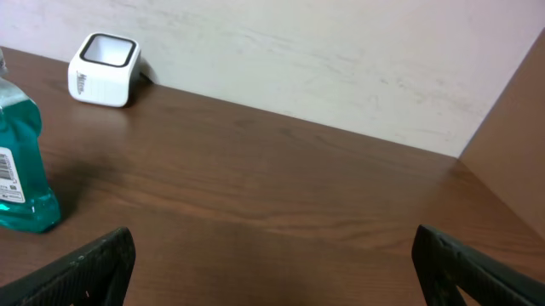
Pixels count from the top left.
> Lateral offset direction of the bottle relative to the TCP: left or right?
left
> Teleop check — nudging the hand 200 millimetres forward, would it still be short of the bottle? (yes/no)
no
